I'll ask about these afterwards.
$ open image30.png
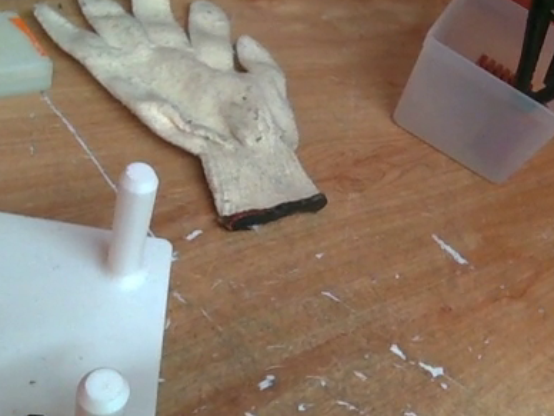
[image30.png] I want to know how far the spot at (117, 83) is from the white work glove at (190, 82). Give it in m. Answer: I'd say 0.043 metres.
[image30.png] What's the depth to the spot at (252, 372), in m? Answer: 0.245 metres.
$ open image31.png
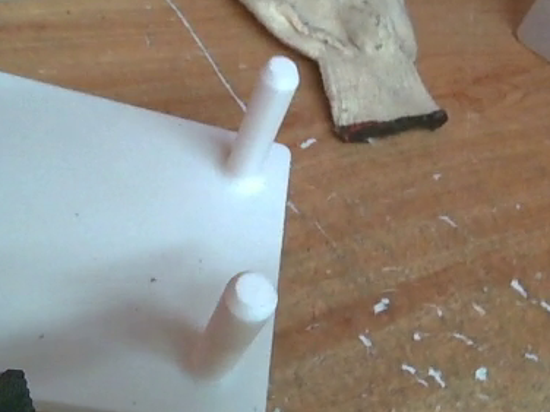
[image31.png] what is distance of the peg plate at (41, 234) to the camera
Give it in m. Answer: I'd estimate 0.197 metres.
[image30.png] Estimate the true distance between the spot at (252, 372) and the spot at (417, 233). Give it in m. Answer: Approximately 0.147 metres.
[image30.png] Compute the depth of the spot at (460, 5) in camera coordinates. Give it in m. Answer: It's 0.435 metres away.
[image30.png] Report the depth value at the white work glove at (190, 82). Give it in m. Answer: The depth is 0.345 metres.
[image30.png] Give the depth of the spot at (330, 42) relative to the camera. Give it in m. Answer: Maybe 0.458 metres.
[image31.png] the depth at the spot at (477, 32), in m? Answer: Roughly 0.365 metres.
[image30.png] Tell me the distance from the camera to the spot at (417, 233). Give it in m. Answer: It's 0.339 metres away.
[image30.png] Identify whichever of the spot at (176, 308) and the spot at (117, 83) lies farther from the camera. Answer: The spot at (117, 83) is farther.
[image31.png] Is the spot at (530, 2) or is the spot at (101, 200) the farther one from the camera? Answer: The spot at (530, 2) lies farther out.
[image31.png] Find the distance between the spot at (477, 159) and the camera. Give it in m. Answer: Close to 0.299 metres.
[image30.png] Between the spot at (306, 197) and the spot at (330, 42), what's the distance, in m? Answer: Roughly 0.190 metres.
